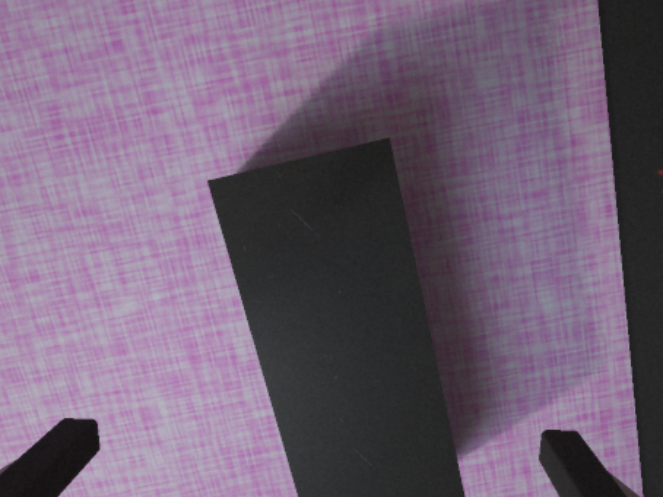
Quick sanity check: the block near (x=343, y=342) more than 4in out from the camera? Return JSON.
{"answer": true}
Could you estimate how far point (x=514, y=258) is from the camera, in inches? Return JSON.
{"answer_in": 7.2}
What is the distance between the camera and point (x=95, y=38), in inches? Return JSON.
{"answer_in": 6.9}
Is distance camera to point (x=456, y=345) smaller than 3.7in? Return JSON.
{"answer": false}
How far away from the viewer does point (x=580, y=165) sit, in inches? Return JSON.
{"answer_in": 6.9}
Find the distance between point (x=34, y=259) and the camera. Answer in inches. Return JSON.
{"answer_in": 7.4}
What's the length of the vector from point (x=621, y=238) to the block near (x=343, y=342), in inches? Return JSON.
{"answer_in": 4.4}
